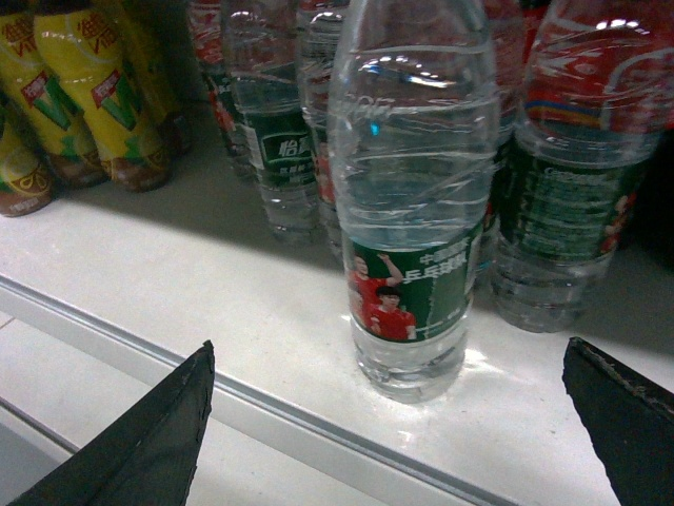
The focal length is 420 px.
How far from the camera would you say the surface at (376, 235) is, in cm? Tell me briefly.
Around 15.6 cm.
What is the depth value of the surface at (499, 237), in cm? Tell me briefly.
I'd say 24.8 cm.
How far away from the viewer does the surface at (78, 60) sit, in cm? Tell me briefly.
The camera is 35.4 cm from the surface at (78, 60).
Tell me the distance between the camera and the surface at (493, 150). Answer in cm. Tell me briefly.
I'd say 15.2 cm.
Which has the larger distance to the camera, the surface at (641, 149) or the surface at (257, 483)? Tell me briefly.
The surface at (257, 483), it's more distant.
How far off is the surface at (579, 67) from whoever took this picture, in cm? Tell me briefly.
The camera is 17.2 cm from the surface at (579, 67).
I'm wondering how far the surface at (257, 483) is from the surface at (493, 150). Answer in cm. Tell me briefly.
The distance is about 44.4 cm.
